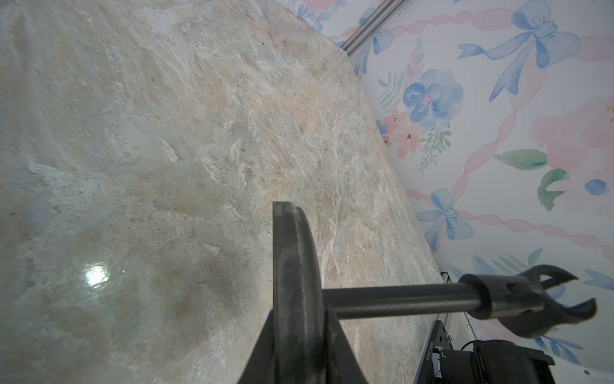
camera to the spot at (61, 275) distance pls
Report lengths in centimeters. 13.2 centimeters
Is the spot at (438, 290) at less than 18 centimeters from the camera? Return a boolean. True
Which is closer to the camera if you compare the spot at (484, 255) and the spot at (311, 163)? The spot at (311, 163)
What distance separates the spot at (154, 280) from the camera? Report lengths in centimeters. 16.2 centimeters
From this vantage point, how far off is the spot at (303, 248)? Report lengths in centimeters. 8.9 centimeters
So is the spot at (80, 106) further from the camera than 10 centimeters, would you say? Return a boolean. True
